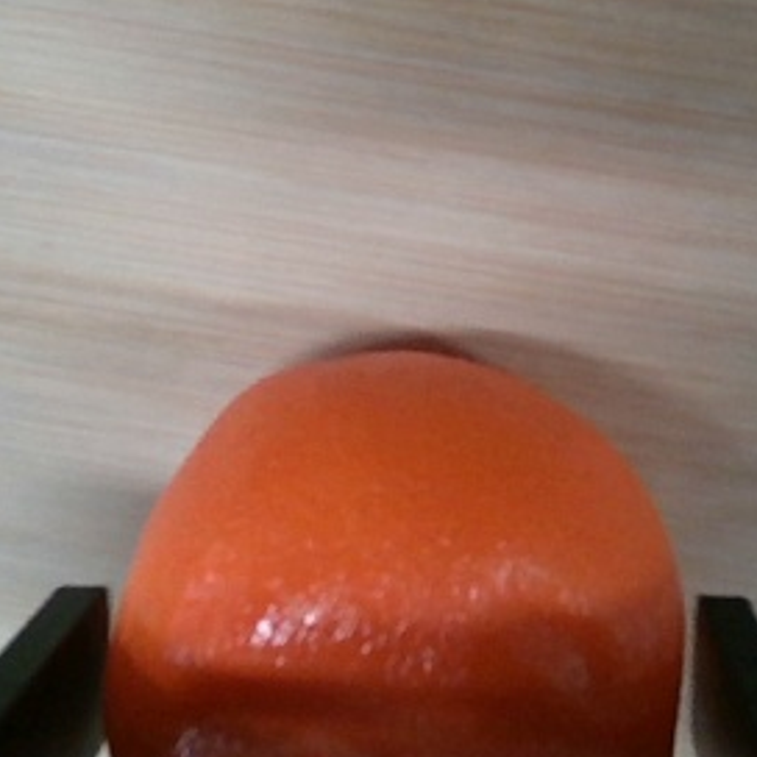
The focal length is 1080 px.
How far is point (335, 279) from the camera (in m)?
0.157
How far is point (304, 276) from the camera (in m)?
0.157
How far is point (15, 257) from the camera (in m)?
0.159
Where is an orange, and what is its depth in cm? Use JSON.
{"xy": [396, 658], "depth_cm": 11.5}
